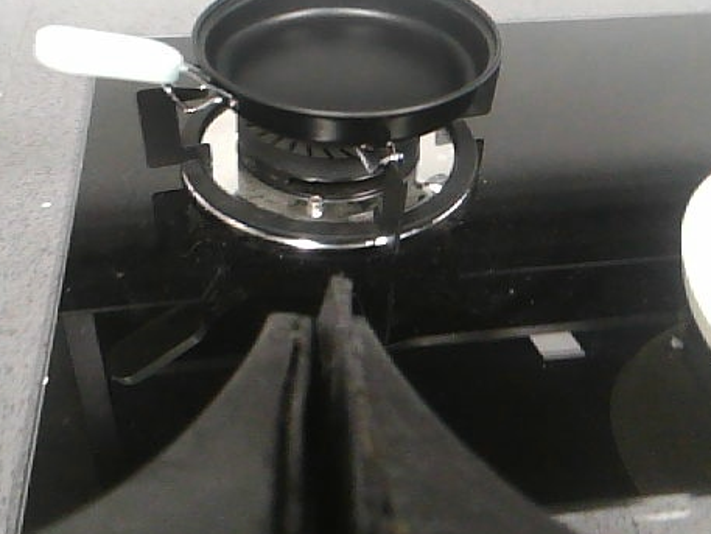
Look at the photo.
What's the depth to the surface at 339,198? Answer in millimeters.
413
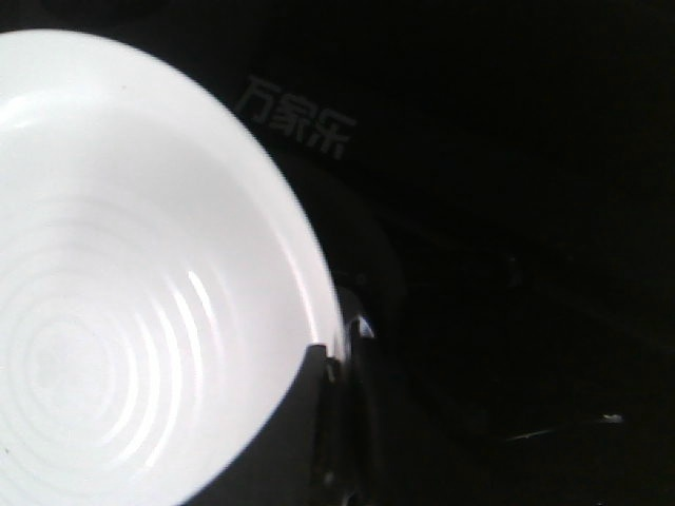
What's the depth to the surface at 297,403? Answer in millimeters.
86
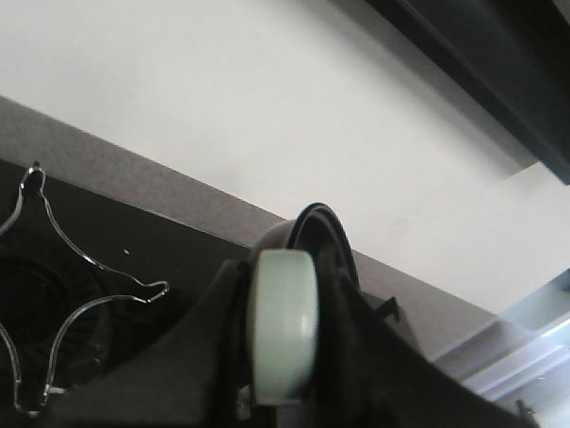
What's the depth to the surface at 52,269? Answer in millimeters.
355
